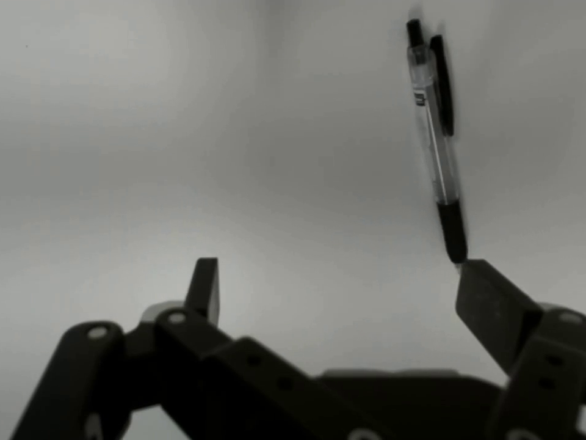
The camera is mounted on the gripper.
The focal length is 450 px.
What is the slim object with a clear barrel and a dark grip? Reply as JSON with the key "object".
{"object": "pen"}
Where along the depth axis is the pen located at (x=437, y=153), counting from the camera (cm)? Spell it out.
Twenty-three centimetres
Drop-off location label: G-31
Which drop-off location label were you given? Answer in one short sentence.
The drop-off location label is G-31.
Please report the distance between the lens and the surface at (x=412, y=281). (Unit: cm) Spell it out.
Twenty-seven centimetres
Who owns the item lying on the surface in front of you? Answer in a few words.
I can't tell from a photo.
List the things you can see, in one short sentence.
I can see a pen on a pale surface and the dark jaws of my gripper.
